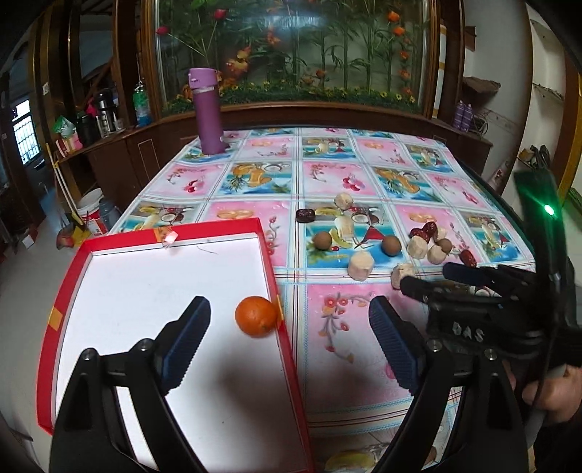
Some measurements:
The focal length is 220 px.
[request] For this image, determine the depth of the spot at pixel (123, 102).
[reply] 95 cm
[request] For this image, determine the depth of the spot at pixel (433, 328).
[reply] 11 cm
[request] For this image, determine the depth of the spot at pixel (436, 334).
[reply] 11 cm
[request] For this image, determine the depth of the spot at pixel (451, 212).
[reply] 32 cm
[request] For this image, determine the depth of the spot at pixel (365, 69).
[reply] 103 cm
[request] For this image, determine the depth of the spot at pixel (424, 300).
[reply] 14 cm
